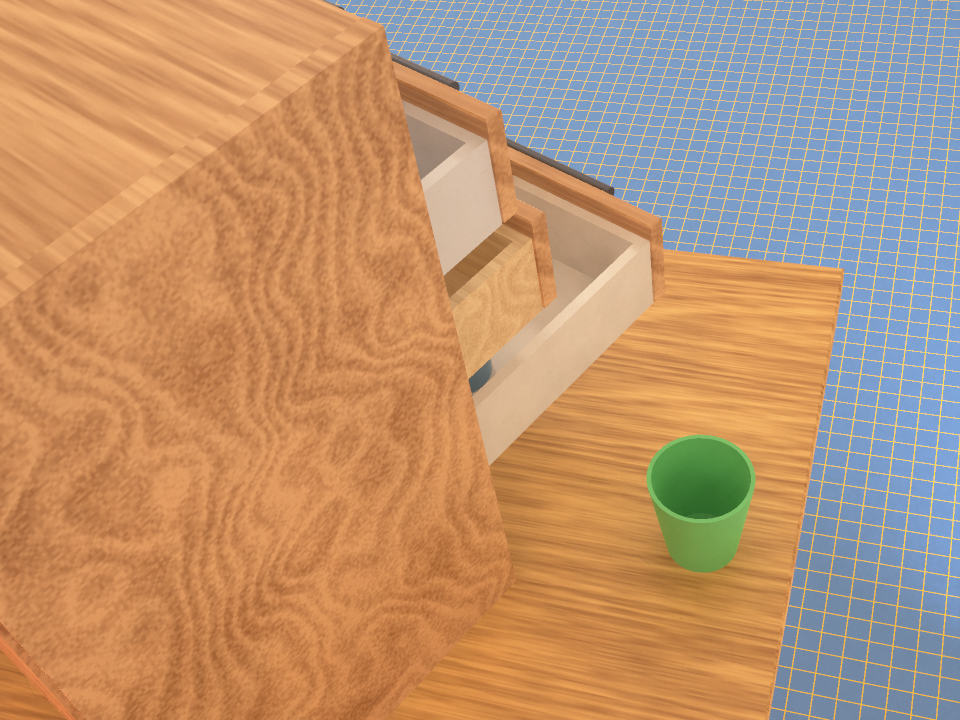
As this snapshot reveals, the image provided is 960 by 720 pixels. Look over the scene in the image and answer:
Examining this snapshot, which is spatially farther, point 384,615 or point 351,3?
point 351,3

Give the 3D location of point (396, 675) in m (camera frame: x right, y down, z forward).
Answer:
(-0.055, 0.207, 0.817)

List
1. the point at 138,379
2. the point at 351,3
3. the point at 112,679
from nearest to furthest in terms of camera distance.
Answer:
the point at 138,379, the point at 112,679, the point at 351,3

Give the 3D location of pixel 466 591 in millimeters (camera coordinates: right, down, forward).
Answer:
(-9, 155, 838)

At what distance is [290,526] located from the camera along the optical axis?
0.654 metres

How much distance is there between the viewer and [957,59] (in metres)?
2.306

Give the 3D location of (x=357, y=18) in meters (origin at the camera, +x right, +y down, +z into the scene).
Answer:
(-0.054, -0.150, 0.547)

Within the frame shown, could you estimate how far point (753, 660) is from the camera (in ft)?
2.702

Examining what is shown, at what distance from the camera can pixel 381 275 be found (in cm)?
61.7

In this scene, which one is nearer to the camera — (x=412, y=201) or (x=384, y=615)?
(x=412, y=201)

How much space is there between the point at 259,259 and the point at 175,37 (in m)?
0.108

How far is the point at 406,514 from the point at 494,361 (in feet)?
0.596

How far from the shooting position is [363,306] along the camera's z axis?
617mm

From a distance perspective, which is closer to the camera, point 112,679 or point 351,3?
point 112,679

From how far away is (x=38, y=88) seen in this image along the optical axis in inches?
21.57

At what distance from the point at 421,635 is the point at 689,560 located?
192 millimetres

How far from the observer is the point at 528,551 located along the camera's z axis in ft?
2.963

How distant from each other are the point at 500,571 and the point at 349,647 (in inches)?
5.71

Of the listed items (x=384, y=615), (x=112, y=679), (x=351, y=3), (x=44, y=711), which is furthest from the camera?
(x=351, y=3)

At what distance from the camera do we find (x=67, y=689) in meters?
0.580

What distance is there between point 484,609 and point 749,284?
366 millimetres

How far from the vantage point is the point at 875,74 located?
231.2cm

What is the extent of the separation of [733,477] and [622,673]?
0.152 metres
